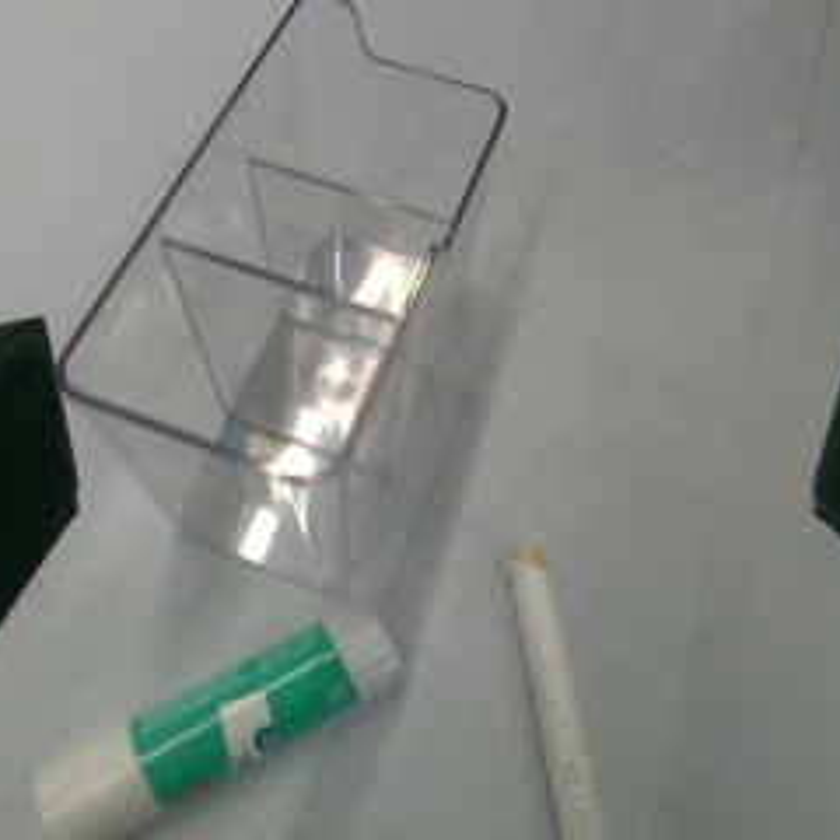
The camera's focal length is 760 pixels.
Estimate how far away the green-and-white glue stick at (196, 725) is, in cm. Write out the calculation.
Actual size ≈ 2.4 cm
Endpoints: (179, 693), (224, 776)
Size in pixels = sqrt((224 - 179)^2 + (776 - 693)^2) = 94 px
Distance from the camera = focal length * actual size / size in pixels = 760 * 2.4 / 94 = 19.4 cm
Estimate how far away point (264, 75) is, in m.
0.194
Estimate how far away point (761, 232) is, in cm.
29.9
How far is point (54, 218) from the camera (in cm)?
29.1
